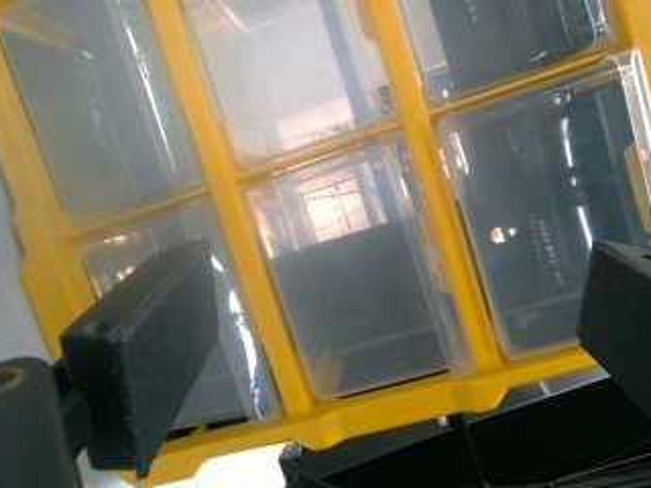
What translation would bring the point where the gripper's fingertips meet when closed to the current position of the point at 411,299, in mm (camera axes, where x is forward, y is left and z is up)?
(95, -25, -20)

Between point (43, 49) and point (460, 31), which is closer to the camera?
point (460, 31)

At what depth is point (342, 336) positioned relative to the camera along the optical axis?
21.7 cm

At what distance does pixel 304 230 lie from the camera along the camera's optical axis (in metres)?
0.21

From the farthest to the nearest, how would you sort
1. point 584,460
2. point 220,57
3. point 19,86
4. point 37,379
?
point 584,460, point 19,86, point 220,57, point 37,379

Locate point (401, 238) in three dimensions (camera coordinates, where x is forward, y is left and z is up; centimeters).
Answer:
(20.5, -3.6, 0.2)

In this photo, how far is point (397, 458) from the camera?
1.50 m

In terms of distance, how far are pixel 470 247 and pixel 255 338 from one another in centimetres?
11.3

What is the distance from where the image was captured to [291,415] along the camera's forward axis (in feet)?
0.72

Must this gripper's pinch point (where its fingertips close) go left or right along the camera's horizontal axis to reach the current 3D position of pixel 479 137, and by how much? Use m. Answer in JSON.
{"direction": "right", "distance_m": 0.051}

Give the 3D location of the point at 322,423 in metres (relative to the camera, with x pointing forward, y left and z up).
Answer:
(0.214, 0.001, -0.087)

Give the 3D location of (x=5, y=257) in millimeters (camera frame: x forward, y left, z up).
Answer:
(227, 157, -7)

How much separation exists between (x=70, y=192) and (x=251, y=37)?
4.78 inches

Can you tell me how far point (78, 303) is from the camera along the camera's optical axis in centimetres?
23.0

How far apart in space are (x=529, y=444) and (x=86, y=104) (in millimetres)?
1398

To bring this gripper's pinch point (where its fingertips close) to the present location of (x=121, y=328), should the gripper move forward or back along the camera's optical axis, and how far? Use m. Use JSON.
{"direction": "back", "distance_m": 0.042}

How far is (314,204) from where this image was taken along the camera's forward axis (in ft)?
0.70

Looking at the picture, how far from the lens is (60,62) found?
0.746 ft

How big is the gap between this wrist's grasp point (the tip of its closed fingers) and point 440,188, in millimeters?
96

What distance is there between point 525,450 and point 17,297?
1.36 metres

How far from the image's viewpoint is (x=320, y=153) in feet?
0.68

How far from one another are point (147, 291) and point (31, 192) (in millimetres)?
190

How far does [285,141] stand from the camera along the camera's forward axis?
21.0 centimetres

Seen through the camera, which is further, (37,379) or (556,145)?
(556,145)

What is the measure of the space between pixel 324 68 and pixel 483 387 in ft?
0.53

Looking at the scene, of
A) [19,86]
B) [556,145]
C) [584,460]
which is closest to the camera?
[556,145]

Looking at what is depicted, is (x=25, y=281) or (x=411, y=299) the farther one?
(x=25, y=281)
